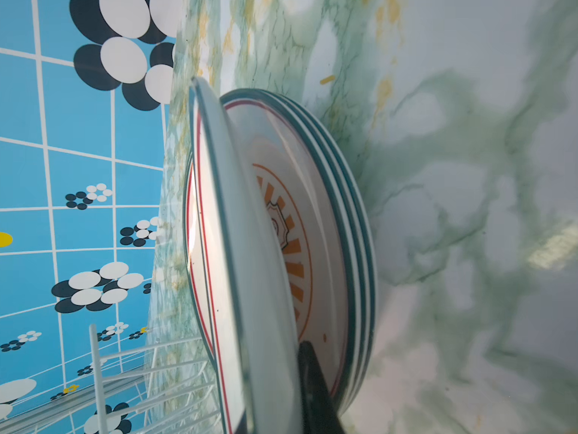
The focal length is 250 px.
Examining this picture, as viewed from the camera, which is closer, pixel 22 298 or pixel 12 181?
pixel 12 181

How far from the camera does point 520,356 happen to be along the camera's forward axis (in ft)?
0.283

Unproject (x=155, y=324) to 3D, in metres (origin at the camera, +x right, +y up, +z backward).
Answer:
(-0.319, -0.242, -0.597)

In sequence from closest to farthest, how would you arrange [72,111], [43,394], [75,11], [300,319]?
1. [300,319]
2. [75,11]
3. [72,111]
4. [43,394]

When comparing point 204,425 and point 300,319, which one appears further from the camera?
point 204,425

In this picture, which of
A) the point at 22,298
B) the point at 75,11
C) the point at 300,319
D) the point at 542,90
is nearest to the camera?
the point at 542,90

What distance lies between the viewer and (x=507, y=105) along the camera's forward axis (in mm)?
83

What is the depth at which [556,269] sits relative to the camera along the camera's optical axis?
0.255ft

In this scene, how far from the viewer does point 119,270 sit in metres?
0.582

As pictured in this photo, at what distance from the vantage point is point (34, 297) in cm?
51.0

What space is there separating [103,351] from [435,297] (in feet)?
3.086

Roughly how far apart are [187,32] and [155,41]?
3.80 inches

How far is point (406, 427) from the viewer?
12.0 centimetres

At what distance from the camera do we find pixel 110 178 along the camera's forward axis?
441mm

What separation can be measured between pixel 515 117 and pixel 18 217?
61.2cm

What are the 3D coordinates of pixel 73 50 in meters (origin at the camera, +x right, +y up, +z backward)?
(-0.280, 0.202, -0.317)

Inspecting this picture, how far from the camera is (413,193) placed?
109 millimetres

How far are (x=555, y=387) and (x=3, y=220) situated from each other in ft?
2.071

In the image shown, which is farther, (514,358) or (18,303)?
(18,303)

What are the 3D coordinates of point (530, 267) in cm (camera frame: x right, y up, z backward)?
(7.8, -1.5, -8.2)

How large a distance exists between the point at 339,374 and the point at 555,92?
0.114 meters

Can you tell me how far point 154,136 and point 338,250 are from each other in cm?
44.7

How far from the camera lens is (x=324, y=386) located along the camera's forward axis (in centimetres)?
7.1
